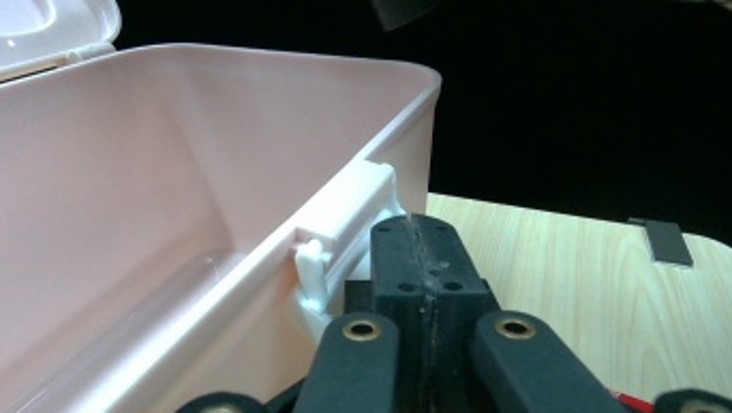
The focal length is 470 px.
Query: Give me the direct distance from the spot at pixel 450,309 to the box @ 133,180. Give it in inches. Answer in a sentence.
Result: Measured in 3D, the distance from the spot at pixel 450,309 to the box @ 133,180 is 8.5 inches.
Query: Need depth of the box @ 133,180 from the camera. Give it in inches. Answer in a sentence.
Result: The distance from the camera to the box @ 133,180 is 9.5 inches.
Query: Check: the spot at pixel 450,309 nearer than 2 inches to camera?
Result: no
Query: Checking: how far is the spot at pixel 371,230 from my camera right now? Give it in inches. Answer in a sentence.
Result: The spot at pixel 371,230 sits 3.8 inches from the camera.
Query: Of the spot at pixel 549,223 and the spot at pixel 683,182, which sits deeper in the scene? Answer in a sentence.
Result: In terms of distance to the camera, between the spot at pixel 549,223 and the spot at pixel 683,182 the larger belongs to the spot at pixel 683,182.
